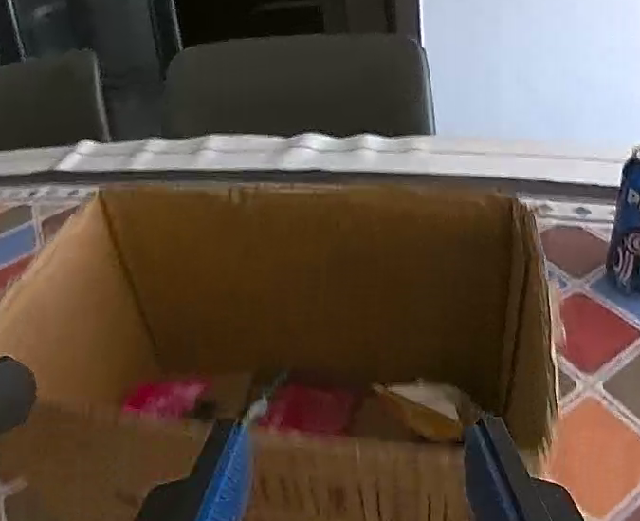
Prompt: how far between pixel <430, 53> and pixel <49, 378>
a. 0.90 m
b. 1.27 m
Response: b

Prompt: Which one's nearer, pixel <380, 7> or pixel <133, 312>?
a. pixel <380, 7>
b. pixel <133, 312>
Response: b

Prompt: Can you estimate how far pixel <528, 88> is from pixel <488, 119>?
a. 0.23 m
b. 0.13 m
Response: b

Prompt: Is pixel <528, 88> more than 2.5 m from where the picture was taken?
a. No
b. Yes
Response: a

